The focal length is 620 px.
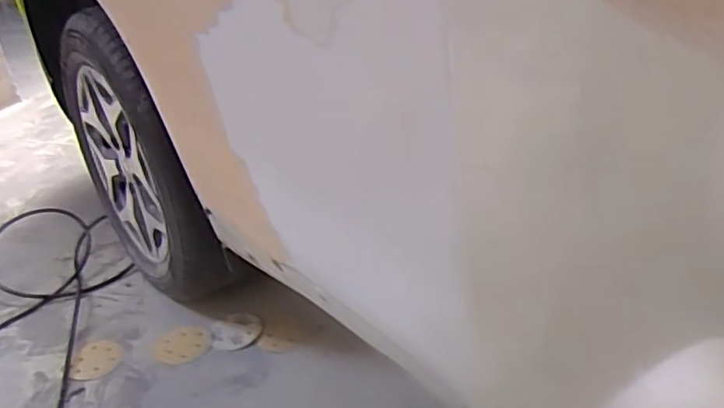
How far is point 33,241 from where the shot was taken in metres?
1.997

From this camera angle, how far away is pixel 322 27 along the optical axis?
572 millimetres

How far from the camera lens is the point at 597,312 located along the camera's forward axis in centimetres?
51.0

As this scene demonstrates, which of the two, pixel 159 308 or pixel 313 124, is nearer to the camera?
pixel 313 124

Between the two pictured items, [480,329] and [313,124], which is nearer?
[480,329]

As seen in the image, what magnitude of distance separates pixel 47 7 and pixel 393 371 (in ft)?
4.243

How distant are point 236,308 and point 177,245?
24.7cm

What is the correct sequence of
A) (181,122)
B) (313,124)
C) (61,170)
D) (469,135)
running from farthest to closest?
(61,170), (181,122), (313,124), (469,135)

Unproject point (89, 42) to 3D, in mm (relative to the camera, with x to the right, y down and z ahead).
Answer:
(-590, -349, 1343)

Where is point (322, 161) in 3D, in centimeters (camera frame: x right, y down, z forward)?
(-4.4, -4.7, 69.5)

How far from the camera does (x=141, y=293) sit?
5.395ft

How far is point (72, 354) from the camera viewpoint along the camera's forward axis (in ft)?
4.745

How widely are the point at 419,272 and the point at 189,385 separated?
2.762ft

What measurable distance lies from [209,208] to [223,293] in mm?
465

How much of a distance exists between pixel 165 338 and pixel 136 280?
1.032 ft

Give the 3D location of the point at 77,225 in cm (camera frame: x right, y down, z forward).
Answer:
(-90.2, 6.8, 196.9)

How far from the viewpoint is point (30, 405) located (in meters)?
1.320

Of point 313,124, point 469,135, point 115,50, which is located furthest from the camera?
point 115,50

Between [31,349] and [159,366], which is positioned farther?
[31,349]

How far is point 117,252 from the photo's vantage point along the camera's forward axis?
6.093ft

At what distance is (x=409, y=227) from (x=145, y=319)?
1110 millimetres

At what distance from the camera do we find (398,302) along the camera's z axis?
2.140 ft

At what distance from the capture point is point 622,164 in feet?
1.513
